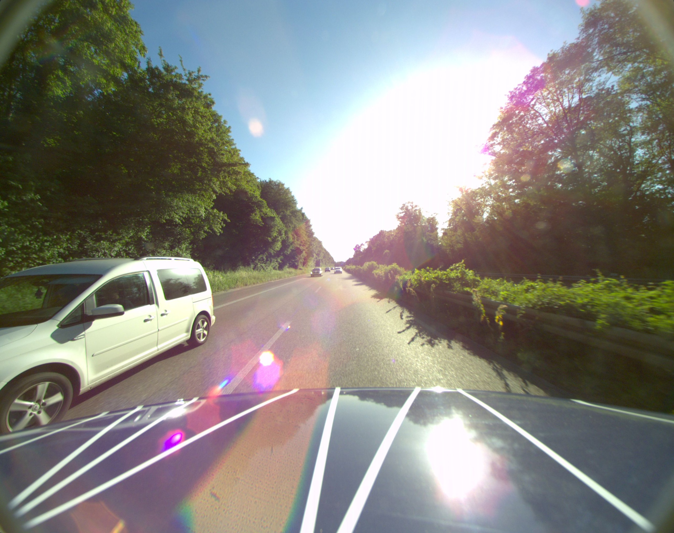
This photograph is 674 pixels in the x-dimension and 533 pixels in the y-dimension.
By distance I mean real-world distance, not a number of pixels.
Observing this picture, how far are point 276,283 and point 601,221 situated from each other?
2812 centimetres

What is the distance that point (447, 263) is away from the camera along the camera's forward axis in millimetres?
42786

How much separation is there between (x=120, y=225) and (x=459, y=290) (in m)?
17.5

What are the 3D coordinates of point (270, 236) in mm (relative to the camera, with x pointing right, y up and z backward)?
(-9125, 4278, -31579)

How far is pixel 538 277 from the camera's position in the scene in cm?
2067

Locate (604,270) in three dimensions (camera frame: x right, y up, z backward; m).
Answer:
(19.38, -0.13, -17.26)

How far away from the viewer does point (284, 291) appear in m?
16.8

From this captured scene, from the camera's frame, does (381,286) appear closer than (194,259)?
Yes

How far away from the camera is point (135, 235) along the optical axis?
13.8 metres

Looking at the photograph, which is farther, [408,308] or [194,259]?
[194,259]

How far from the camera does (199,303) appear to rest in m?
4.96

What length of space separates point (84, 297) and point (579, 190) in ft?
91.6

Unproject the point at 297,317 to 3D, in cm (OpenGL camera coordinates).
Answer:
(-140, -163, -805)

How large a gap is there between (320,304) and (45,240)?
1147 centimetres

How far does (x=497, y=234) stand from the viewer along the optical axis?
2886 cm

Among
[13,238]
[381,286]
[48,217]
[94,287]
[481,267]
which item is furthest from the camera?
[481,267]

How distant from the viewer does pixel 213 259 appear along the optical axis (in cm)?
2376

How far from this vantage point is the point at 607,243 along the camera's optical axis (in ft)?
56.2

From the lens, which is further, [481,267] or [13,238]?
[481,267]

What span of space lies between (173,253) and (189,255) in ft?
6.90

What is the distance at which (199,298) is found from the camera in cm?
496

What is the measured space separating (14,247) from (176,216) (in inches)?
277

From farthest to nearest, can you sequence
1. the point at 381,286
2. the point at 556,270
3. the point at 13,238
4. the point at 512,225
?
1. the point at 512,225
2. the point at 556,270
3. the point at 381,286
4. the point at 13,238
